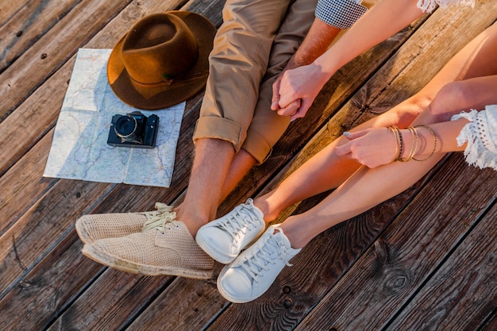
The physical width of the beige canvas espadrille shoe at (155, 252) comes out to eleven centimetres.
The estimated width of the hat crown at (159, 49) is seventeen centimetres.
In reality, the white sneaker at (256, 267) is ten centimetres wide.
The longest side of the vintage film camera at (133, 130) is approximately thirteen centimetres.
